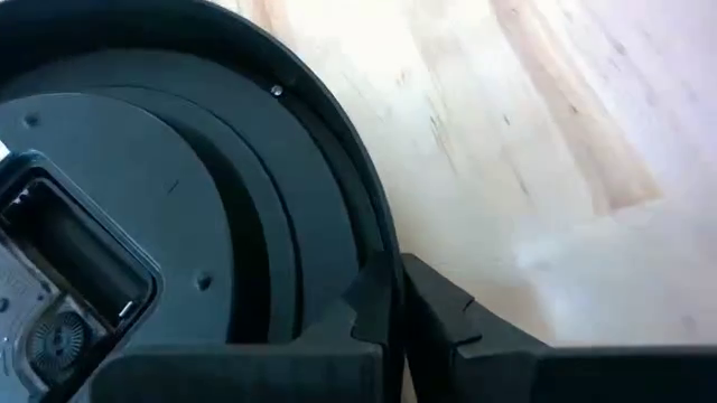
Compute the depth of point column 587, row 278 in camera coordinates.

3.9 inches

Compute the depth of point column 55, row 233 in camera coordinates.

4.2 inches

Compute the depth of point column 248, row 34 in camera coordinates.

4.6 inches

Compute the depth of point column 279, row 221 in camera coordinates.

4.4 inches

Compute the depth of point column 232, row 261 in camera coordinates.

3.9 inches

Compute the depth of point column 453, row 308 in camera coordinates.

2.8 inches

